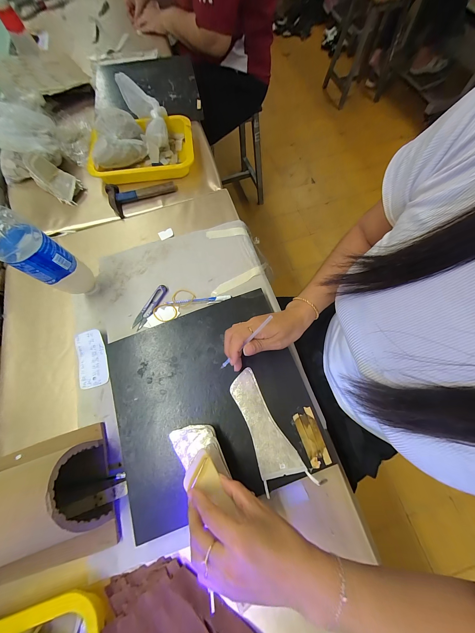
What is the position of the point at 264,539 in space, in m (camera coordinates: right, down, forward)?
(0.025, 0.207, 0.210)

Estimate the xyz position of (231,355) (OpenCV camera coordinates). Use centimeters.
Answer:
(-0.8, 5.5, 31.8)

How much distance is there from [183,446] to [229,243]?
0.39 metres

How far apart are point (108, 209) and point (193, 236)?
0.24 metres

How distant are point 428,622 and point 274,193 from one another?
159.3 cm

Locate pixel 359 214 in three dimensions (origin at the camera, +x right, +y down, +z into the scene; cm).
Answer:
(76.5, -63.9, 142.4)

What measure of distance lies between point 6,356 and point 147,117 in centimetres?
65.0

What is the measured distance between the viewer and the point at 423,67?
5.185 ft

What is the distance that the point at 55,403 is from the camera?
0.40 metres

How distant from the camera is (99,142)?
52.7 cm

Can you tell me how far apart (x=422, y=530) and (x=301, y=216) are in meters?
1.60

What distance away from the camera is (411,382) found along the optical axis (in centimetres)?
20.4

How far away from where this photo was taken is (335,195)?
1466mm

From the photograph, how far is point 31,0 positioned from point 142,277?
4.383 ft

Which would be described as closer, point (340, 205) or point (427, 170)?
point (427, 170)

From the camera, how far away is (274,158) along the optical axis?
1.44 meters

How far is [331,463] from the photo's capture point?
336 mm

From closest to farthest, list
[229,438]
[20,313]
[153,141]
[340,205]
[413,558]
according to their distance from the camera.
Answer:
[229,438] < [20,313] < [153,141] < [413,558] < [340,205]

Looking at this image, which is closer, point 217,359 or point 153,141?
point 217,359

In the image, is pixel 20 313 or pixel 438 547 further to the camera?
pixel 438 547

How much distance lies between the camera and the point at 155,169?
21.29 inches

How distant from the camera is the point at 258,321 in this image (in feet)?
1.09

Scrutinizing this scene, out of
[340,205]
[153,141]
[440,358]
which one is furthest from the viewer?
[340,205]
